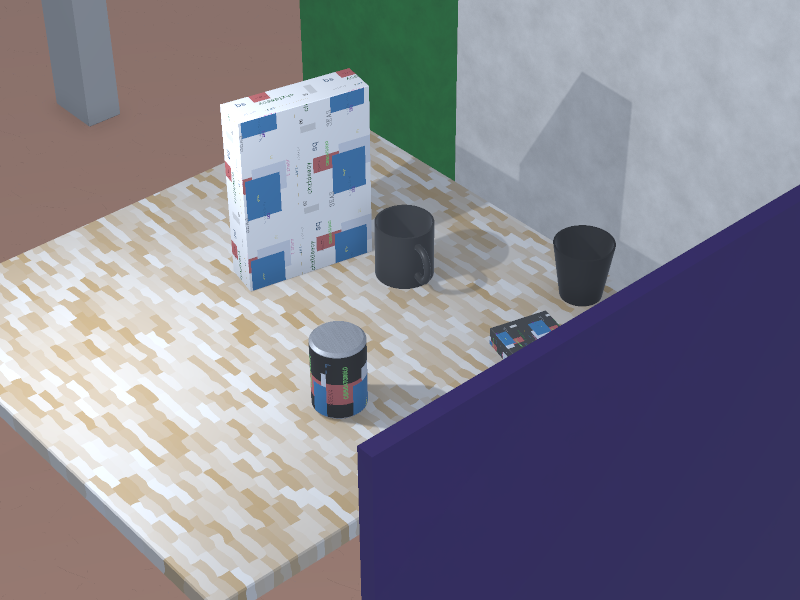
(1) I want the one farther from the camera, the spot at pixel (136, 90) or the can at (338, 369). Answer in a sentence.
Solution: The spot at pixel (136, 90) is deeper.
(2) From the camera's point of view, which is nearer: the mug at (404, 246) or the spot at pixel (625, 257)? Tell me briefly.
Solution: the mug at (404, 246)
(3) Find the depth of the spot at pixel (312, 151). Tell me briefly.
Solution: Approximately 2.28 m.
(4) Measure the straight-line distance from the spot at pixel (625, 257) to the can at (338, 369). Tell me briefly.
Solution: Approximately 0.85 m.
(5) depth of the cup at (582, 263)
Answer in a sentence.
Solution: It's 2.27 m away.
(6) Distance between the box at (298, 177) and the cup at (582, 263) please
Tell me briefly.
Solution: Just about 0.41 m.
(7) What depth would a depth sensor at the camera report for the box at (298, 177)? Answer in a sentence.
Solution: That's 2.29 m.
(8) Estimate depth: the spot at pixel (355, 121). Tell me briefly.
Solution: 2.29 m.
